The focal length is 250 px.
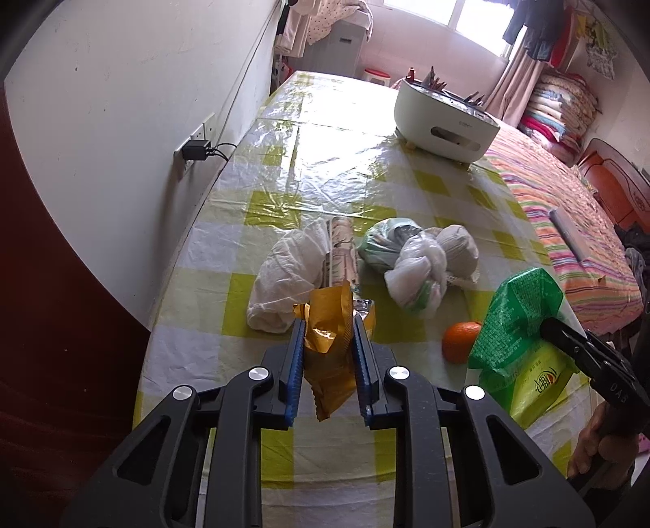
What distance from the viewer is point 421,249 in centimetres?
17.2

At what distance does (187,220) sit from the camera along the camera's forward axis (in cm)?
62.8

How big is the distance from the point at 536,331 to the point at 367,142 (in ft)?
1.278

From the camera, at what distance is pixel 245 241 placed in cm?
23.0

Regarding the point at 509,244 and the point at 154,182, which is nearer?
the point at 509,244

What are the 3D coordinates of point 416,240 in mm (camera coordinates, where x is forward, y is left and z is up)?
(179, -68, 19)

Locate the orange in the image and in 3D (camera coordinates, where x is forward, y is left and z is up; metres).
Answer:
(461, 341), at (0.185, -0.116, -0.065)

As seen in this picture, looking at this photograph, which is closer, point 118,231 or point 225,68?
point 118,231

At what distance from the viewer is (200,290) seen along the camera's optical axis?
19.2 cm

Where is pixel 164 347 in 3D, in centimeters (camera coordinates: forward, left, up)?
(15.7, 12.6, -6.3)

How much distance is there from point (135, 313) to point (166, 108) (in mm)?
449

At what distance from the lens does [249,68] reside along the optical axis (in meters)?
0.784

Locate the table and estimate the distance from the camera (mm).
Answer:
[309,183], 299 mm

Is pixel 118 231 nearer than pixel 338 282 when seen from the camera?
No

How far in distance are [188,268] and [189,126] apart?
53.1 cm

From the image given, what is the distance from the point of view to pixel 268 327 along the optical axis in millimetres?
178

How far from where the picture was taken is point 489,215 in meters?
0.352

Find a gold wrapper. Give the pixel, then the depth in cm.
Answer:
(329, 345), 9.7 cm

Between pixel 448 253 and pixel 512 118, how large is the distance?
114.08 inches

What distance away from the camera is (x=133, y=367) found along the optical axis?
0.204 metres
